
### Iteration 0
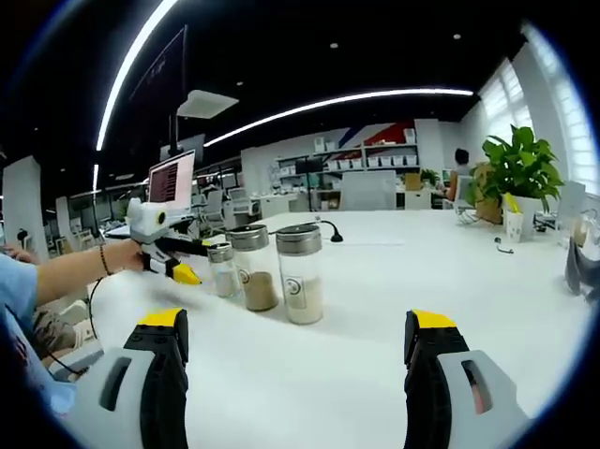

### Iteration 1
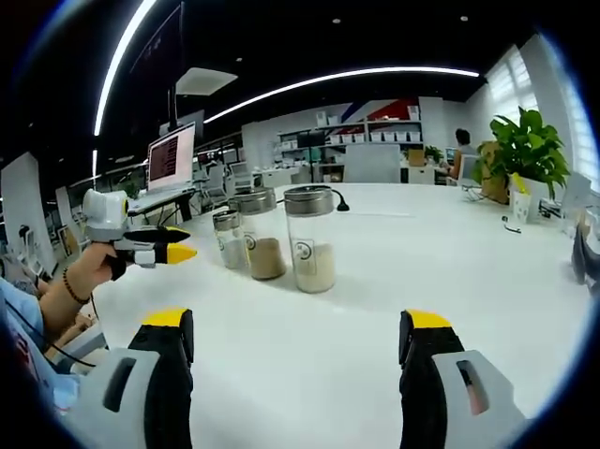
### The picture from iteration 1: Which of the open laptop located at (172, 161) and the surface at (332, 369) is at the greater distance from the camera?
open laptop located at (172, 161)

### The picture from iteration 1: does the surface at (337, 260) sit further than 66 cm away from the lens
no

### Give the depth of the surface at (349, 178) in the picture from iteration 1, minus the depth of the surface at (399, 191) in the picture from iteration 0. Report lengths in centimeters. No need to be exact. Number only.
-127

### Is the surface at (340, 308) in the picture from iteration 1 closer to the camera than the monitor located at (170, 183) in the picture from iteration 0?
yes

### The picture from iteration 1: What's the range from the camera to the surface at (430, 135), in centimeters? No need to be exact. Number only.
360

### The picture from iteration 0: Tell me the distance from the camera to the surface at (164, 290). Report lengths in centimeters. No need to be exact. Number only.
34

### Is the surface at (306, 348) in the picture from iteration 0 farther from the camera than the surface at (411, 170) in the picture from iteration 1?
no

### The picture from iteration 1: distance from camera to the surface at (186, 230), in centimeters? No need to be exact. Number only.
55

